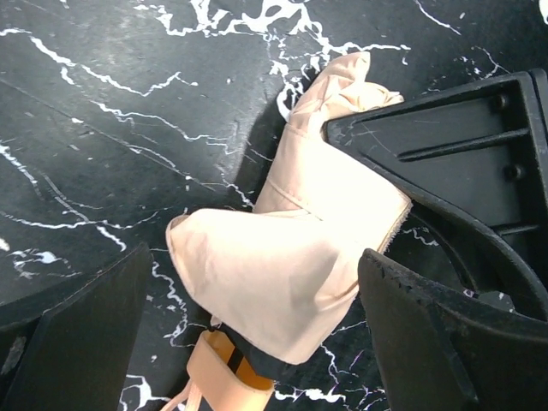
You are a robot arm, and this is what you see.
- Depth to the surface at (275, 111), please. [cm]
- 20.4 centimeters
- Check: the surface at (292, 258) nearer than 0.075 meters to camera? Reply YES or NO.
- NO
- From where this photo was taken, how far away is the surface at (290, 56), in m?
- 0.200 meters
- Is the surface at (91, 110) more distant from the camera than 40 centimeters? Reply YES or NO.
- NO
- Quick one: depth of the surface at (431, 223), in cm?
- 20.5 centimeters
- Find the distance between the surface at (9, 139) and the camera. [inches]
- 6.3 inches
